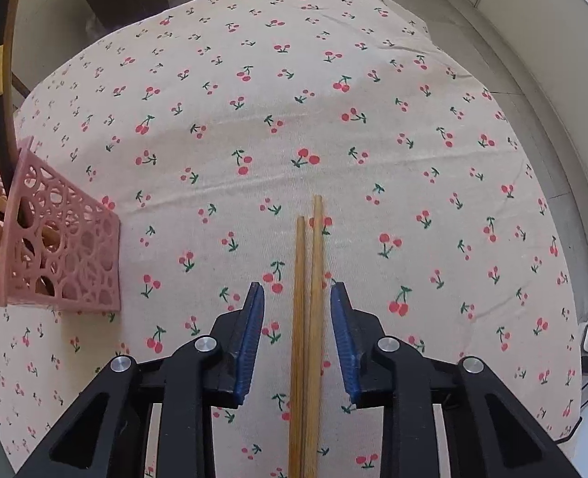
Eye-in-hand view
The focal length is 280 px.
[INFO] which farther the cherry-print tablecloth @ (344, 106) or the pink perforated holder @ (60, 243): the cherry-print tablecloth
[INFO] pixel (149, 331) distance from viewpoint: 15.6cm
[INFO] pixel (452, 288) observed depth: 15.6cm
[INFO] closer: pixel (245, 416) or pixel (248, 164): pixel (245, 416)
